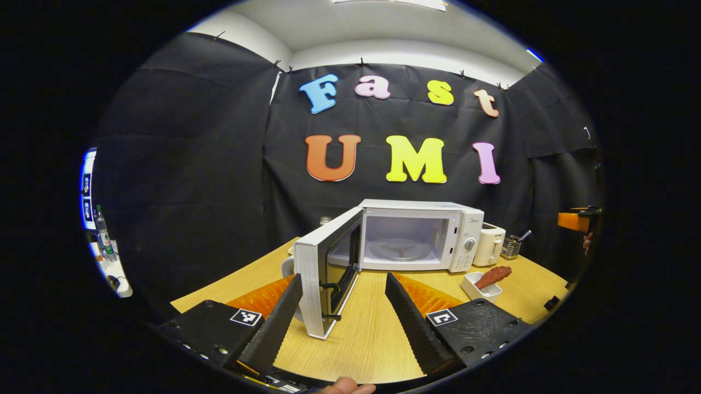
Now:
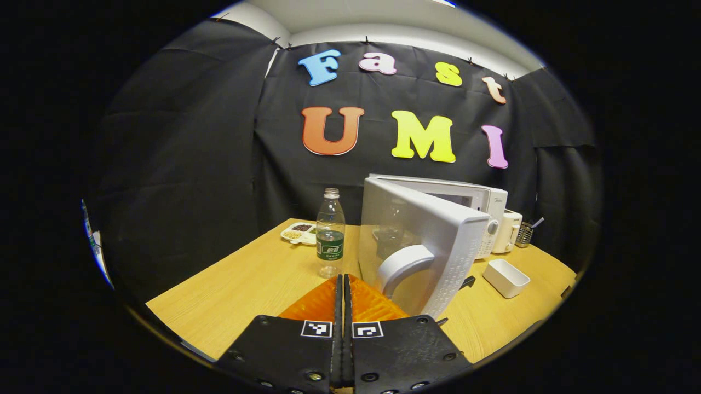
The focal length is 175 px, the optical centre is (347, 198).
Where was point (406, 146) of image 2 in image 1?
[399, 170]
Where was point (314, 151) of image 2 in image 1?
[317, 177]
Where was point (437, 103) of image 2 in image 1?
[429, 124]
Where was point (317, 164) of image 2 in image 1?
[320, 190]
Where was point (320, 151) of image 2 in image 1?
[322, 178]
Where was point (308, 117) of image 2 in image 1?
[310, 146]
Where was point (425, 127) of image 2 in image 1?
[417, 150]
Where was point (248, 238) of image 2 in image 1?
[258, 253]
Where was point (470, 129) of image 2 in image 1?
[462, 148]
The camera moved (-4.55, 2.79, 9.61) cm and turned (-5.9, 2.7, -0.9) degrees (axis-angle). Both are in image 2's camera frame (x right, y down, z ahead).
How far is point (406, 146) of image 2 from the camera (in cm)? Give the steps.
Same point in image 1: (399, 170)
Lens distortion: too large to triangulate
Estimated depth ≈ 79.1 cm
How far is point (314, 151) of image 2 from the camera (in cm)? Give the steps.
Same point in image 1: (317, 177)
Lens distortion: too large to triangulate
Estimated depth ≈ 79.3 cm
